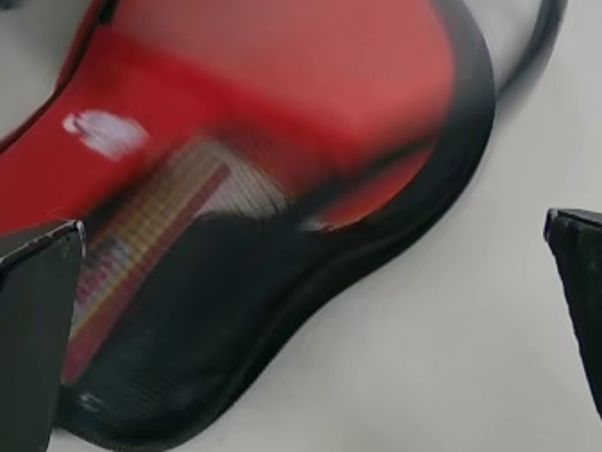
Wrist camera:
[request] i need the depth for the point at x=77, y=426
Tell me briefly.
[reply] Close to 23.0 centimetres.
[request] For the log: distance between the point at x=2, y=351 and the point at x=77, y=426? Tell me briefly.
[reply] Estimated: 17.2 centimetres.
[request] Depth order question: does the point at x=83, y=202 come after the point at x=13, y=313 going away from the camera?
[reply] yes
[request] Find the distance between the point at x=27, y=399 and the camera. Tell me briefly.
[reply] Close to 7.8 centimetres.
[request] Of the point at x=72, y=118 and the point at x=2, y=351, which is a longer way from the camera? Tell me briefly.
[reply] That's the point at x=72, y=118.
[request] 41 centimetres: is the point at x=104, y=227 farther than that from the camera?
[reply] no
